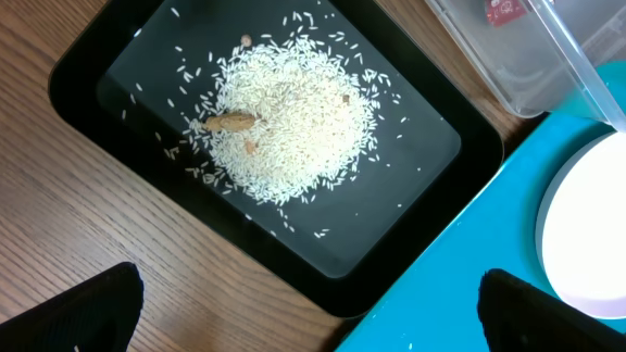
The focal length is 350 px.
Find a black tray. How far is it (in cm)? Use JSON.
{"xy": [343, 266], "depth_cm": 30.5}
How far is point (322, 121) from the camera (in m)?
0.273
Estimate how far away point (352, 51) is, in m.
0.267
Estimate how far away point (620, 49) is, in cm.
29.2
